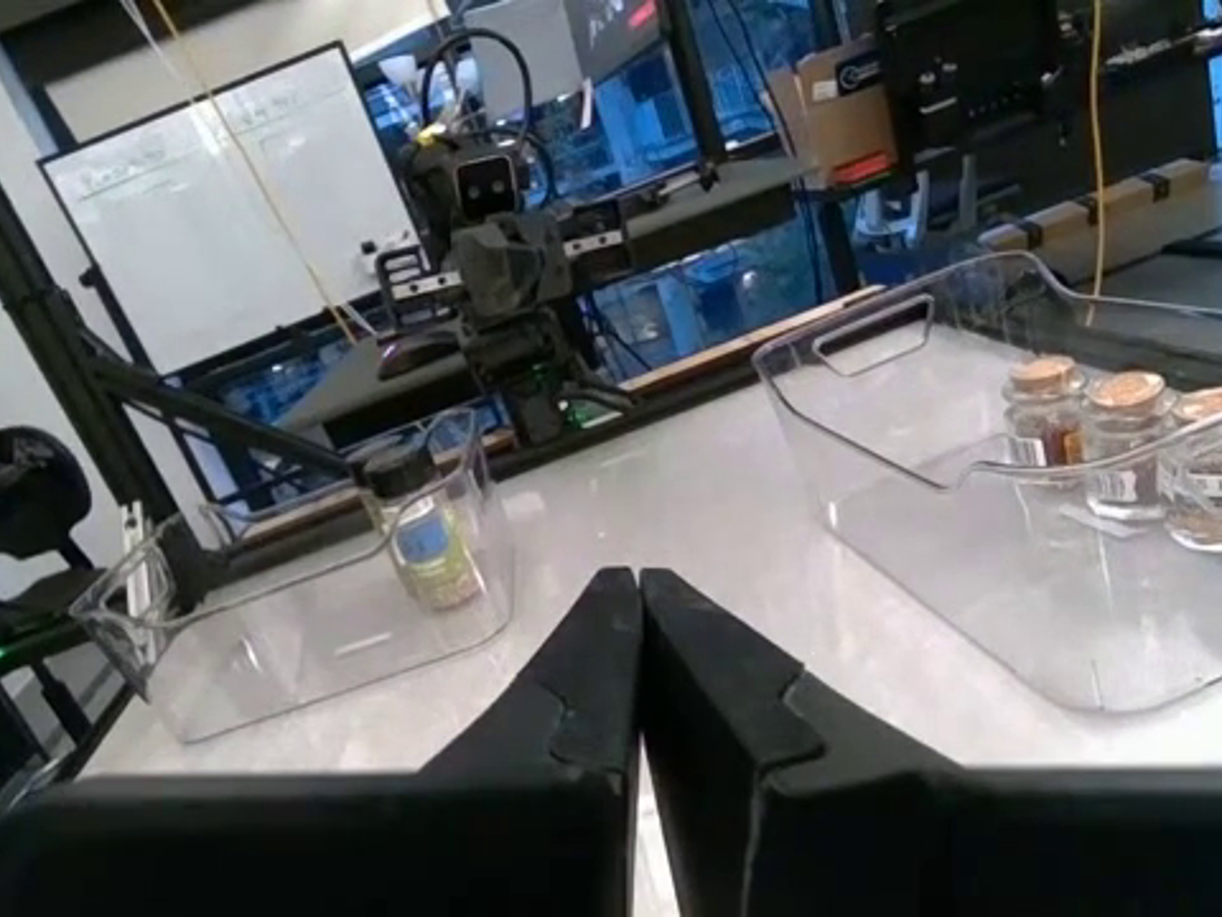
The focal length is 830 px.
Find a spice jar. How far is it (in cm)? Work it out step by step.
Position in the image: (434, 561)
Endpoints: (391, 450), (451, 606)
Apparent span = √((451 − 391)² + (606 − 450)²) = 167 px
Real span ≈ 11.2 cm
Distance from the camera = focal length × real span / apparent span = 830 × 11.2 / 167 = 55.7 cm
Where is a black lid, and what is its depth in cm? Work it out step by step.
Position in the image: (400, 469)
Endpoints: (367, 483), (431, 458)
Apparent span = √((431 − 367)² + (483 − 458)²) = 69 px
Real span ≈ 4.6 cm
Distance from the camera = focal length × real span / apparent span = 830 × 4.6 / 69 = 55.3 cm
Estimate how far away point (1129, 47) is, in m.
2.562
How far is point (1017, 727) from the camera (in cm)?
30.3
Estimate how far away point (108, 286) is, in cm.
261.4
